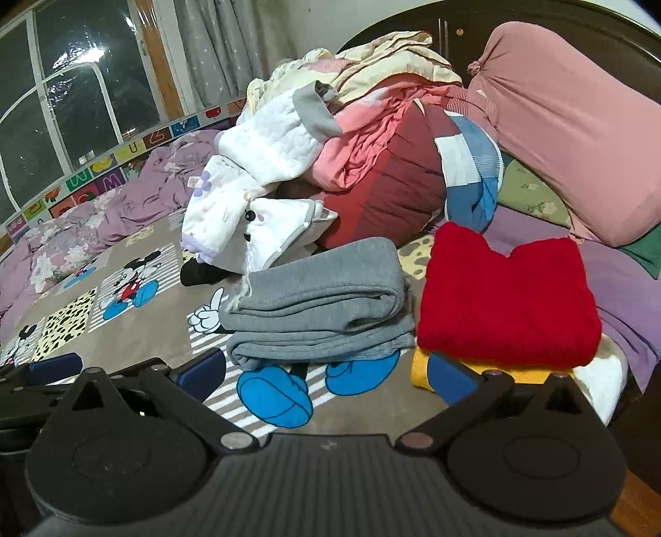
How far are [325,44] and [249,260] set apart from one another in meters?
1.28

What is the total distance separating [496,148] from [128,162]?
65.06 inches

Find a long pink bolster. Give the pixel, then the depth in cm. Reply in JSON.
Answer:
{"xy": [570, 124], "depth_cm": 35.2}

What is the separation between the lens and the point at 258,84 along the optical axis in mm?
742

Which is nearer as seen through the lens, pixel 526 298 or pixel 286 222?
pixel 526 298

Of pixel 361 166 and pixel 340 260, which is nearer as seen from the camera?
pixel 340 260

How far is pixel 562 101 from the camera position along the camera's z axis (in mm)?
361

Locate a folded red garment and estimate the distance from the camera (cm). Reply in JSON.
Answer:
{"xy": [504, 302], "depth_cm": 24.0}

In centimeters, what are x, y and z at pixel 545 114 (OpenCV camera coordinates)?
(39.7, -30.0, 39.7)

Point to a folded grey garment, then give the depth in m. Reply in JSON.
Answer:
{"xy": [322, 306], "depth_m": 0.346}

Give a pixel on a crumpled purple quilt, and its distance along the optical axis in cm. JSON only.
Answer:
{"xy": [83, 231], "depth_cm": 110.2}

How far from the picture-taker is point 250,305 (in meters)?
0.37

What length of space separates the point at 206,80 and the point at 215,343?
152.4 cm

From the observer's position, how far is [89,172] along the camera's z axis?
120.4 centimetres

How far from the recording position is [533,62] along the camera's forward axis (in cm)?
39.2

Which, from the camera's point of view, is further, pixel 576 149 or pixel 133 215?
pixel 133 215

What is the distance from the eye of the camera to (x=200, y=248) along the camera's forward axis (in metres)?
0.49

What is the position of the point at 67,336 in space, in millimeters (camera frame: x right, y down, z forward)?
(-686, 151, 590)

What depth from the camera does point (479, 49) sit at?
1.764 ft

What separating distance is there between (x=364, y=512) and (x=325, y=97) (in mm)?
551

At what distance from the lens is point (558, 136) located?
14.75 inches

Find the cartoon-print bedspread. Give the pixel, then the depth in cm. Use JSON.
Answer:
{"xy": [136, 331], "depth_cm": 52.8}
